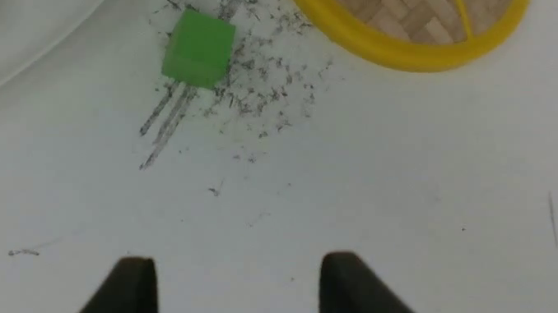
1. How far away from the viewer does the spot at pixel column 43, row 63 sit?
Approximately 456 millimetres.
2. what is distance between the spot at pixel column 192, row 50 and the spot at pixel column 27, row 283
Approximately 170 millimetres.
3. Give me the depth of the spot at pixel column 204, row 249.
Approximately 463 millimetres.
4. Check whether the distance from the camera to the spot at pixel column 173, row 89 is below 700 millimetres.
Yes.
5. How far away does the spot at pixel column 8, row 289 sit from the point where this was shot?
Approximately 412 millimetres.
6. How far apart, point to point, are the spot at pixel column 209, row 24 and the spot at pixel column 43, row 63?
Approximately 108 millimetres.
